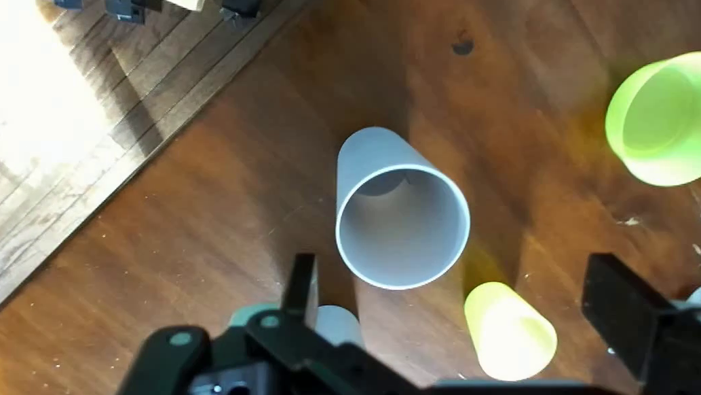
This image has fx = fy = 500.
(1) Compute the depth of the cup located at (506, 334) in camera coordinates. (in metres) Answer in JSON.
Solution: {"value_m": 0.476}
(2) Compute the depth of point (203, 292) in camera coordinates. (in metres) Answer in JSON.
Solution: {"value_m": 0.519}
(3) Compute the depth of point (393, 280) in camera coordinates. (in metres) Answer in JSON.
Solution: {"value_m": 0.342}
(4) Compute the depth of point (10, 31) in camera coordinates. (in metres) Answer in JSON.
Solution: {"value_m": 1.149}
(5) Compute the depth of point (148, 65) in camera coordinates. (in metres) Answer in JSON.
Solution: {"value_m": 1.191}
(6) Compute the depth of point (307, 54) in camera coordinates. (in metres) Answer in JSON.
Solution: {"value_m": 0.444}
